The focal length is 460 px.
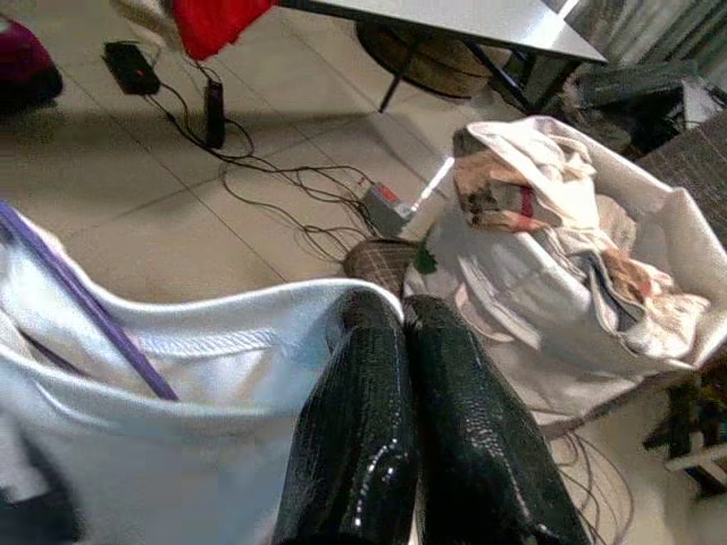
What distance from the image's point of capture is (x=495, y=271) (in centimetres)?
59.5

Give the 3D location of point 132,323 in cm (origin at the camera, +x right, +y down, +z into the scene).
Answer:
(-5.9, 1.3, 11.6)

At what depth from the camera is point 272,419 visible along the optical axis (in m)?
0.10

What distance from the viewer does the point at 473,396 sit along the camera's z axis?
0.06 meters

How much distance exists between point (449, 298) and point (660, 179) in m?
0.51

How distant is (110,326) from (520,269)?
1.689 feet

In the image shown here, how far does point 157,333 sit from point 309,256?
1.23m

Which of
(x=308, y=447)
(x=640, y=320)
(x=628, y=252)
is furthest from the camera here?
(x=628, y=252)

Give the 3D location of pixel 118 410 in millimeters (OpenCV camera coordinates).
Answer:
(-55, 31, 102)

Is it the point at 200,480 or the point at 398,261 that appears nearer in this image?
the point at 200,480

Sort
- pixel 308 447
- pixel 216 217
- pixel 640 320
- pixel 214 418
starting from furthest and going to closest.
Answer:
1. pixel 216 217
2. pixel 640 320
3. pixel 214 418
4. pixel 308 447

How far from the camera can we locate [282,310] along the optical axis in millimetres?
108

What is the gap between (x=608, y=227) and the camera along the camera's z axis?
2.357 ft

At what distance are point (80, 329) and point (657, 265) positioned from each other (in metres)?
0.80

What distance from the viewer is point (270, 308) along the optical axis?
0.359ft

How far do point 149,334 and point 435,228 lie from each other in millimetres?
649

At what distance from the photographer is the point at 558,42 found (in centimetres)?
121.5

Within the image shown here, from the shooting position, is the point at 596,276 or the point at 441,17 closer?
the point at 596,276

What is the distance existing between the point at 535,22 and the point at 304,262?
35.88 inches

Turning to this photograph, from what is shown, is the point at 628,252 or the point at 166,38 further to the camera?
the point at 628,252

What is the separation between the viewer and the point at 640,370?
0.57 m

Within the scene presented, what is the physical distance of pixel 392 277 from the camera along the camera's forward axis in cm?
80.2

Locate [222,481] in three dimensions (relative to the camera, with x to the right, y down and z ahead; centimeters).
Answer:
(-3.4, 5.0, 10.8)
